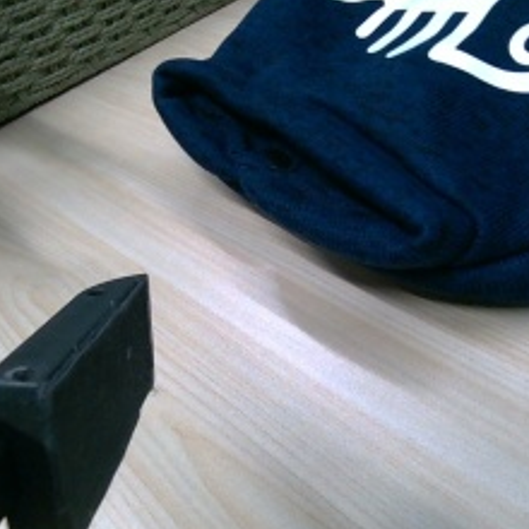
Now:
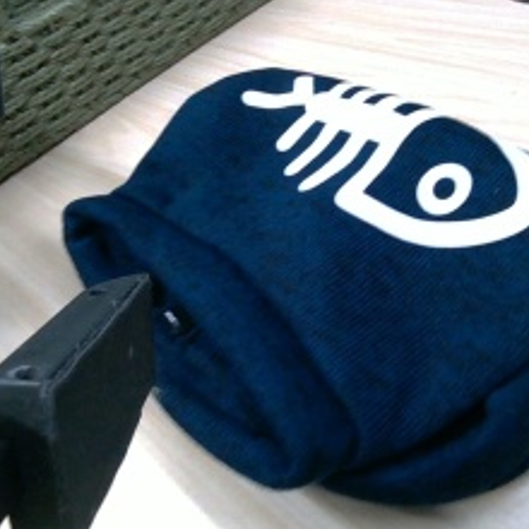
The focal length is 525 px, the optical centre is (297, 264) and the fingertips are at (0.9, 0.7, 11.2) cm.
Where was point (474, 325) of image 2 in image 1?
out of view
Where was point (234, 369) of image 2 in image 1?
[347, 173]
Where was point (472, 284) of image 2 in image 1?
out of view
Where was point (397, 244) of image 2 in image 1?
[492, 90]
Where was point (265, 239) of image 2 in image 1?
[361, 86]
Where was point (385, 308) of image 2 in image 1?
[485, 140]
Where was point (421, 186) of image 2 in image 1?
[513, 42]
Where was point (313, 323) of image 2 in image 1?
[420, 142]
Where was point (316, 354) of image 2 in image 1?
[425, 166]
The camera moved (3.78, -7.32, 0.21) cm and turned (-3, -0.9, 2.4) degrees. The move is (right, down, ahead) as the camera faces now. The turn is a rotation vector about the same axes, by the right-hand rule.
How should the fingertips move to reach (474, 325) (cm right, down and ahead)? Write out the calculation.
Match in image 1: out of view, so can't triangulate
Depth by eye ≈ 17.0 cm
Right of the camera = (x - centre x) × depth / focal length = (474 - 297) × 17.0 / 525 = 5.7 cm
Down from the camera = (y - centre y) × depth / focal length = (325 - 264) × 17.0 / 525 = 2.0 cm
From the fingertips = (right, down, depth) - fingertips = (5.7, 2.0, 17.0) - (0.9, 0.7, 11.2) = (4.8, 1.3, 5.8) cm
Would closing now pinch that exact spot? no
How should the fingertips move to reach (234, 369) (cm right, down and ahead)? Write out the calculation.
Match in image 1: (347, 173)
Lens distortion: small
Corrected for the turn = (347, 173) rotated by (3, 0.9, -2.4) degrees = (351, 142)
Parallax in y = 142 - 369 = -227 px
Pixels from centre = 142 - 264 = -122 px
Depth = (focal length × move down - pixels from centre × move ahead) / parallax = (525 × (-7.32) - (-122) × 0.21) / (-227) = (-3843 - (-25.62)) / (-227) = -3817.38 / (-227) = 16.8 cm
Right of the camera = (x - centre x) × depth / focal length = (234 - 297) × 16.8 / 525 = -2.0 cm
Down from the camera = (y - centre y) × depth / focal length = (369 - 264) × 16.8 / 525 = 3.4 cm
From the fingertips = (right, down, depth) - fingertips = (-2.0, 3.4, 16.8) - (0.9, 0.7, 11.2) = (-2.9, 2.7, 5.6) cm
Would closing now pinch that exact spot? no
